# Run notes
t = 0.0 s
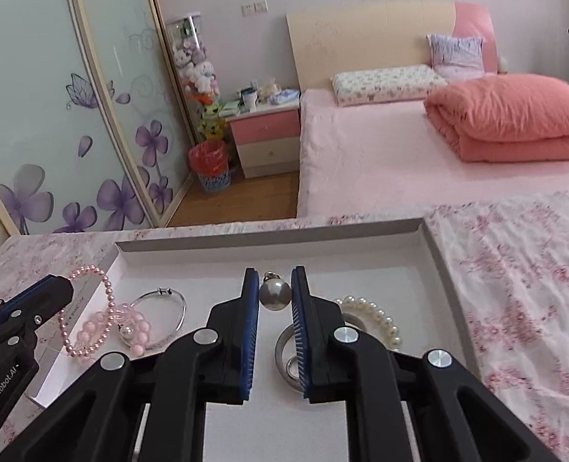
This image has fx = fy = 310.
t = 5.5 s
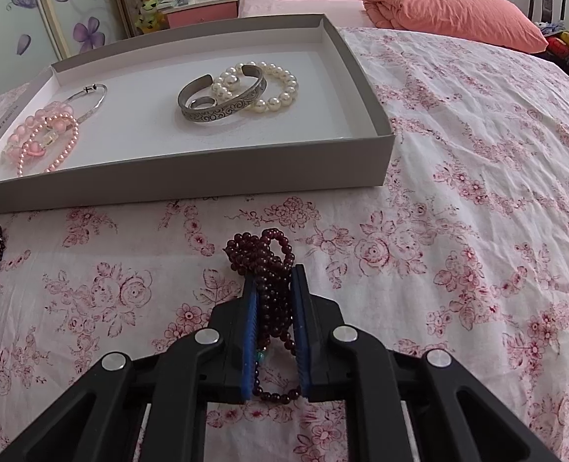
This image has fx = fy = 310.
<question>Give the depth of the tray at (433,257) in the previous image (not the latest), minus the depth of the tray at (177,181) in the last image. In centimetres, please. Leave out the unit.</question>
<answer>8.6</answer>
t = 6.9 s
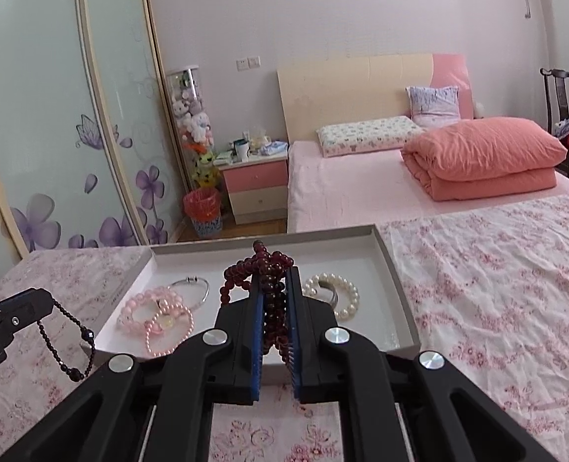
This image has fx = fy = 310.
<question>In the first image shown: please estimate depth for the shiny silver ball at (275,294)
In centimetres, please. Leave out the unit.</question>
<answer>12.0</answer>
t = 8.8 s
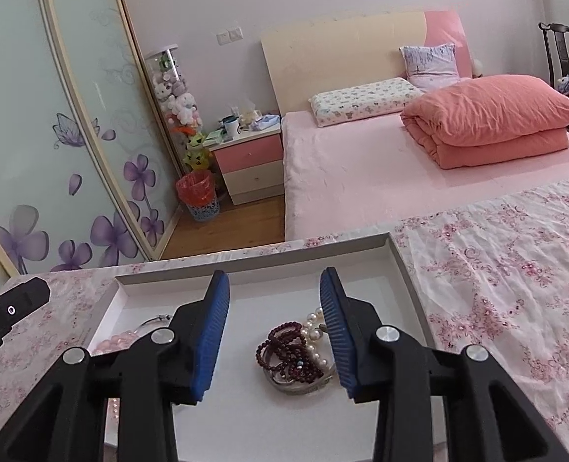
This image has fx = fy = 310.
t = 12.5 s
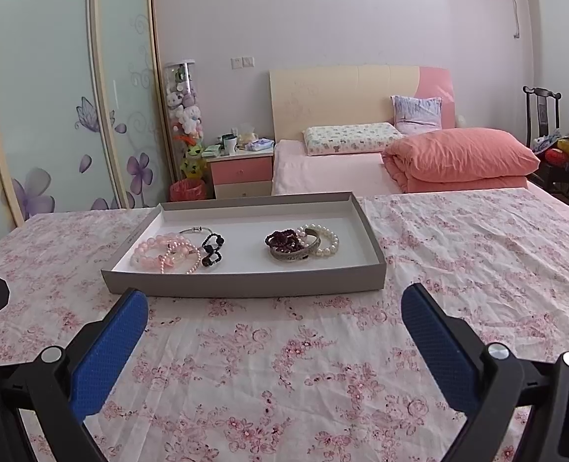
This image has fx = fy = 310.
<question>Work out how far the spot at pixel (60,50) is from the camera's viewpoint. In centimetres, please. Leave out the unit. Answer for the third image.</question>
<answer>96.5</answer>
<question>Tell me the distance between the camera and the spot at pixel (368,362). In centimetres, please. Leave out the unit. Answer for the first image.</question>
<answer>6.7</answer>
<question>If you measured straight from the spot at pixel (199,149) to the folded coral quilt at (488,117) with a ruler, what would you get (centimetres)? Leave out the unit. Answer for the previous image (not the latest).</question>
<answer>173.0</answer>
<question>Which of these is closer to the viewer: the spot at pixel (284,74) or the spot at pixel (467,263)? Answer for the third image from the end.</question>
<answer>spot at pixel (467,263)</answer>
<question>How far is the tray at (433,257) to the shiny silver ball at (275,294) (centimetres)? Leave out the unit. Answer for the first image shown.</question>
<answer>16.6</answer>
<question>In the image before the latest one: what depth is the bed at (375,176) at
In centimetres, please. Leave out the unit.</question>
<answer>106.6</answer>
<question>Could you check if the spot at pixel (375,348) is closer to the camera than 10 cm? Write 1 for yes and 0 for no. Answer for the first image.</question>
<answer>1</answer>
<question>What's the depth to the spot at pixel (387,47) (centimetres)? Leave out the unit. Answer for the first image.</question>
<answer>164.5</answer>
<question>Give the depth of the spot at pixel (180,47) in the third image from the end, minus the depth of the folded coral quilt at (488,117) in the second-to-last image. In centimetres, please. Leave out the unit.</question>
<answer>107.1</answer>
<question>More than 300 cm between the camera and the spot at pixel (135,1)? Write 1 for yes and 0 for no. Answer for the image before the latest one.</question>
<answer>0</answer>
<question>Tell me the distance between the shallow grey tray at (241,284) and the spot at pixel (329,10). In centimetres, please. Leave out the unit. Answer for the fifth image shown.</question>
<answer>231.8</answer>
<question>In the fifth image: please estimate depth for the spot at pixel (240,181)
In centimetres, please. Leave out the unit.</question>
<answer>210.8</answer>
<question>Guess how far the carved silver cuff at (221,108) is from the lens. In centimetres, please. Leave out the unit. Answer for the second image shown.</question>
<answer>18.3</answer>
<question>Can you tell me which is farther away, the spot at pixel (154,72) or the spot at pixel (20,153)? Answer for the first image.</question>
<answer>spot at pixel (154,72)</answer>
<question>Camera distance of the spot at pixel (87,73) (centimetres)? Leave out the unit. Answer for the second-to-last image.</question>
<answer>123.7</answer>
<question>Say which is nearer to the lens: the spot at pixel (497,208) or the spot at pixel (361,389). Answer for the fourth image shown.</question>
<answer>spot at pixel (361,389)</answer>
